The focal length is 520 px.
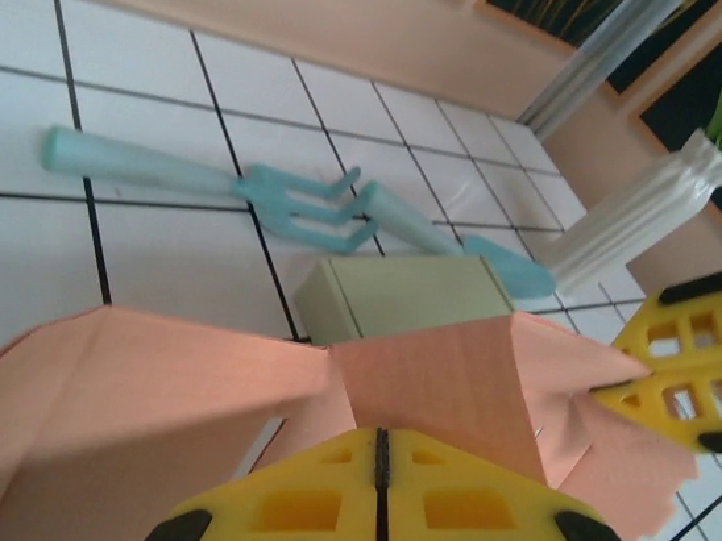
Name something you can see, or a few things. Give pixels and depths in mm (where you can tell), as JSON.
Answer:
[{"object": "teal garden fork", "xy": [286, 195], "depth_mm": 374}, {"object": "raised paper panel", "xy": [459, 374]}, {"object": "pale green small box", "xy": [406, 295], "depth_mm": 323}]

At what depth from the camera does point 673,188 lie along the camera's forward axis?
41.9 cm

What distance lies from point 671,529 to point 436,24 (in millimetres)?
532

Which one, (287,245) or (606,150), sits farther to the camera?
(606,150)

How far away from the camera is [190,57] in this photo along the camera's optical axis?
42.0 cm

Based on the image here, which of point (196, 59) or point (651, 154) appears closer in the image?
point (196, 59)

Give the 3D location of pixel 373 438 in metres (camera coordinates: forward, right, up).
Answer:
(0.085, 0.002, -0.027)

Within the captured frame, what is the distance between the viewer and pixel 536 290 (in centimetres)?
45.9

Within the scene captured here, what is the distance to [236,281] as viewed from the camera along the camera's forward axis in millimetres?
314

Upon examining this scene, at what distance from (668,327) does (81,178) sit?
30.0 centimetres

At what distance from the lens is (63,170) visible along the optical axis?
288 mm

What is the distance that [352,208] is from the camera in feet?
1.279

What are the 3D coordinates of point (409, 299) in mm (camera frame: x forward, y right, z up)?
(322, 30, -18)

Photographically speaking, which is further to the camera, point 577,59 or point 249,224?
point 577,59

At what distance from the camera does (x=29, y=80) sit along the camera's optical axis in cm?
32.0

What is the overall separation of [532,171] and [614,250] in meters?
0.225

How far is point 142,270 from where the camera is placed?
0.286 metres

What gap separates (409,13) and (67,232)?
0.426m
